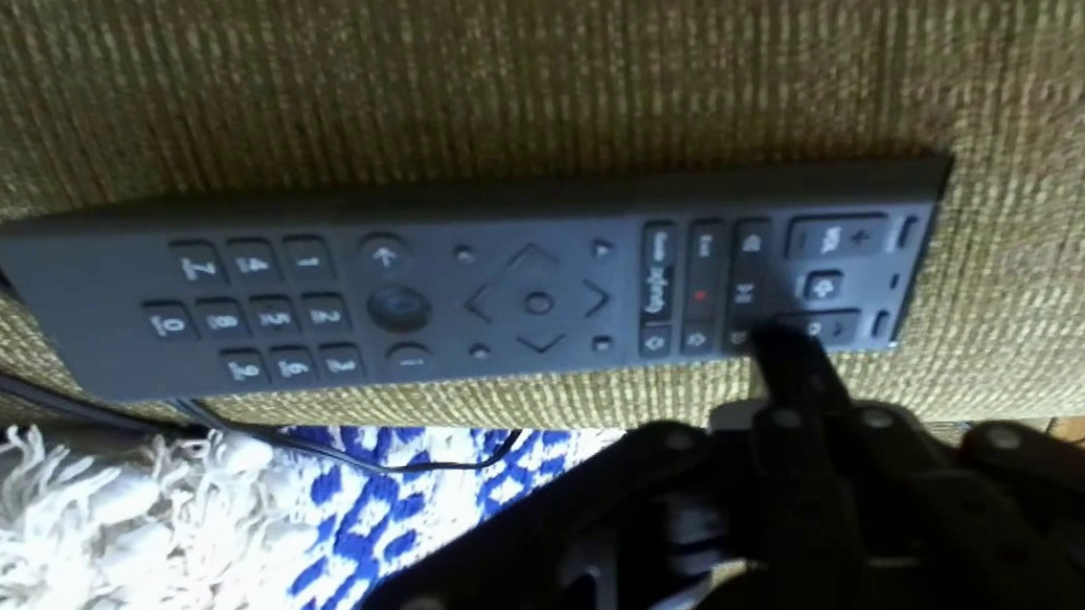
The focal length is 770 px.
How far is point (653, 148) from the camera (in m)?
0.16
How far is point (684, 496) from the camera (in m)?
0.12
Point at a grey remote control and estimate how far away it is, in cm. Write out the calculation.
Pixel: (419, 283)
Edge pixels: (30, 307), (923, 247)
Size in the image = √((923 − 30)² + (307 − 247)²) = 895 px
Real size ≈ 16.8 cm
Distance = focal length × real size / size in the image = 770 × 16.8 / 895 = 14.5 cm
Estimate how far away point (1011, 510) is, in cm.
9.7
